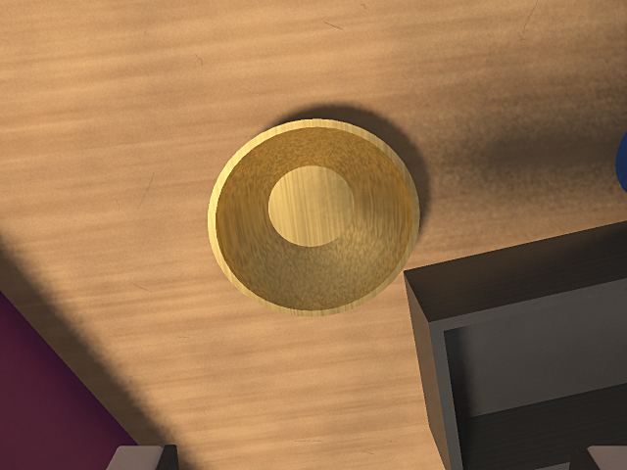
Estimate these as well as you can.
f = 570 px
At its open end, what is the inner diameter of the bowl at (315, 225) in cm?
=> 8
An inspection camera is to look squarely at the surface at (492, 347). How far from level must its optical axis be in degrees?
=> 90
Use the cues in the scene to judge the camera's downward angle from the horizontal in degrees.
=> 67
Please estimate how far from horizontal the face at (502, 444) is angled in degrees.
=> 90
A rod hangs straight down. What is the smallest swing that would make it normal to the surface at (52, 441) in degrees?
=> 90
